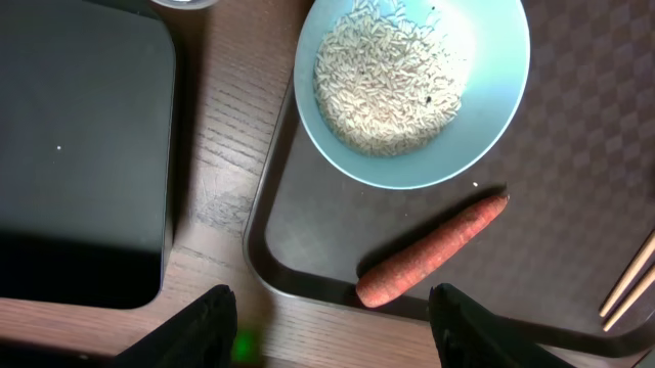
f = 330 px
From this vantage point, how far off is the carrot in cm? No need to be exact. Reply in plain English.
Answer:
The carrot sits about 24 cm away.
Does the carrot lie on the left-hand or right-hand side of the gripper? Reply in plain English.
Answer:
Hmm, right.
